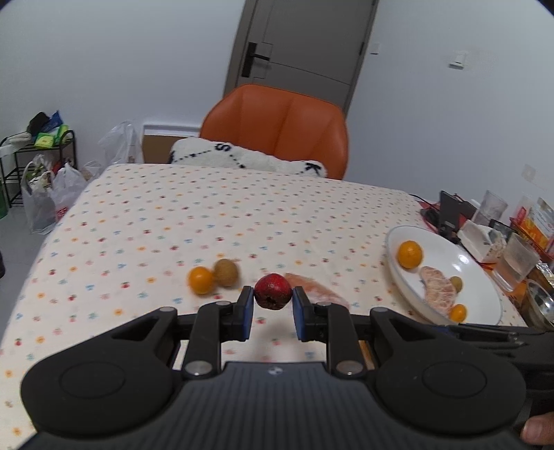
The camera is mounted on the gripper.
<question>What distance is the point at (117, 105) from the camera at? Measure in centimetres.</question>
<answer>125.5 cm</answer>
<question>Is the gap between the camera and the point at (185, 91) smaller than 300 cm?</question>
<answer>yep</answer>
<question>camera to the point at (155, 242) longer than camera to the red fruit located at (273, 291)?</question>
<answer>yep</answer>
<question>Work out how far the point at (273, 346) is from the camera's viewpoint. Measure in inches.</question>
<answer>7.8 in</answer>
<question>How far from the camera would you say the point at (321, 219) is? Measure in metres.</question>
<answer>0.394 m</answer>
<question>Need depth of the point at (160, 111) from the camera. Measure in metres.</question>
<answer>1.379 m</answer>
